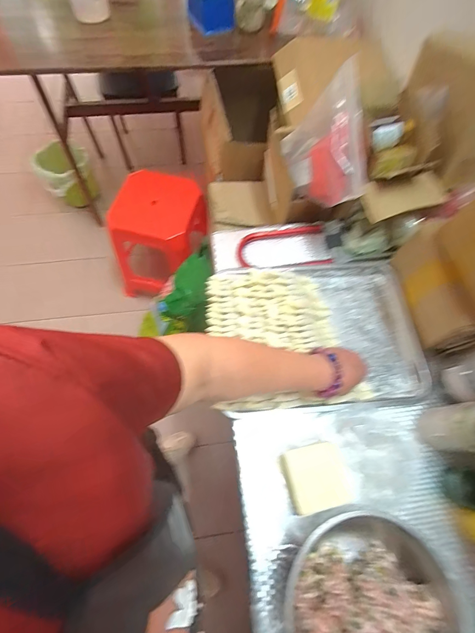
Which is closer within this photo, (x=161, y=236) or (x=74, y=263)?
(x=161, y=236)

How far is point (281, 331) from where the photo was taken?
1.937 feet

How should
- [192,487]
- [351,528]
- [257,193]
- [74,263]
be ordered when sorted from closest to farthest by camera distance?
[351,528] → [257,193] → [192,487] → [74,263]

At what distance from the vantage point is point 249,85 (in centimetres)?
109.3

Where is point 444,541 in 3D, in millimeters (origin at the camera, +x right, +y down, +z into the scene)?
(341, 371, 511)

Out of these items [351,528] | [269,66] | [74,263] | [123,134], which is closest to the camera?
[351,528]

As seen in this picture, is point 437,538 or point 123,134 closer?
point 437,538

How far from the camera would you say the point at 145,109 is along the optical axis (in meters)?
1.386

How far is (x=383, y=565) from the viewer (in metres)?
0.464

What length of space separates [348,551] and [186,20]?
1.571 metres

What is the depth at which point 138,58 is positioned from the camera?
1.027 metres

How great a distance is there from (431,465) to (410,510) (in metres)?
0.085

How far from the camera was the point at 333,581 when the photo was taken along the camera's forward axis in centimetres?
44.4

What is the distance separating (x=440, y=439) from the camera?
0.513 metres

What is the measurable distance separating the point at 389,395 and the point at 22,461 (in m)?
0.589

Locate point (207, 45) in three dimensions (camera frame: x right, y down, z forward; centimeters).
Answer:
(-10.4, -94.1, 107.5)

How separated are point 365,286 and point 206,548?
108.9 cm

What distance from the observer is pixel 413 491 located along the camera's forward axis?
0.536 m

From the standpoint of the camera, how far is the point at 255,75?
106.7 centimetres

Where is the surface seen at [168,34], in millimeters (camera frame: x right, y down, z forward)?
(-247, -1004, 1101)

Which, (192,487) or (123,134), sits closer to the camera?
(192,487)

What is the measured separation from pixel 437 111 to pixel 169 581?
886 mm

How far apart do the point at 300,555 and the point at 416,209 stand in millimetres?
645
